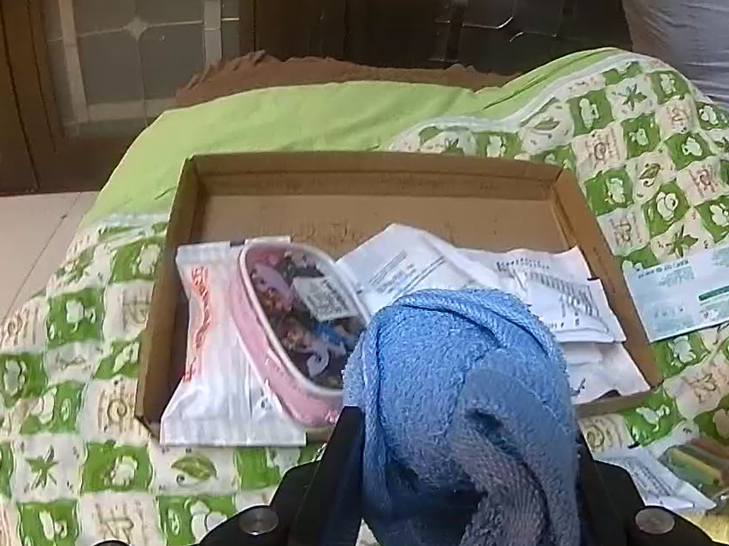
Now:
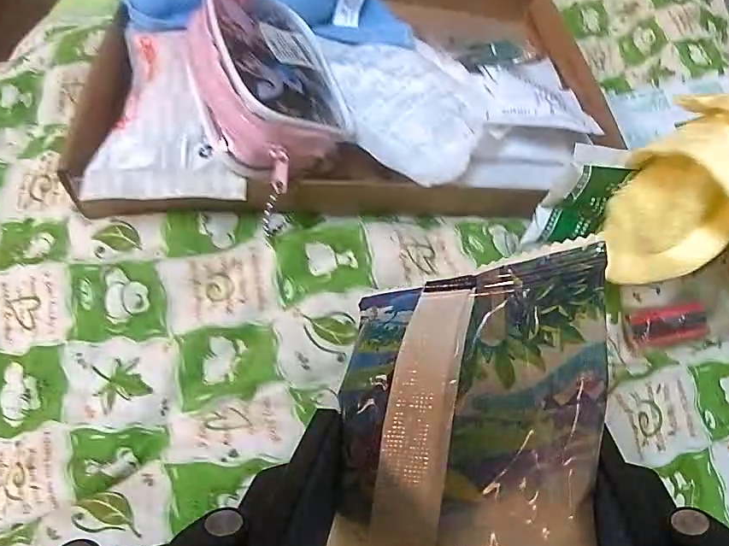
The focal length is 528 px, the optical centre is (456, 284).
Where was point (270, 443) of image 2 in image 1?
out of view
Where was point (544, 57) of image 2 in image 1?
[572, 243]
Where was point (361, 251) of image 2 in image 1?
hidden
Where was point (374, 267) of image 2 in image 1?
hidden
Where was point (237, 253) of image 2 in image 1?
hidden
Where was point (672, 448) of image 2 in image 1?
out of view
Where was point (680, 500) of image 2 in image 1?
out of view
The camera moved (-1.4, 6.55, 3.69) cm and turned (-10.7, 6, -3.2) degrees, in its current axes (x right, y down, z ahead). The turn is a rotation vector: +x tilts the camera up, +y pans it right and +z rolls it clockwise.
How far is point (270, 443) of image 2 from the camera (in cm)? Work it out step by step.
Same point in image 1: out of view, so can't triangulate
Estimated depth ≈ 17.3 cm
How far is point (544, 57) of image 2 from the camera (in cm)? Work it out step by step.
Same point in image 1: (572, 243)
Lens distortion: too large to triangulate
Estimated depth ≈ 36.9 cm
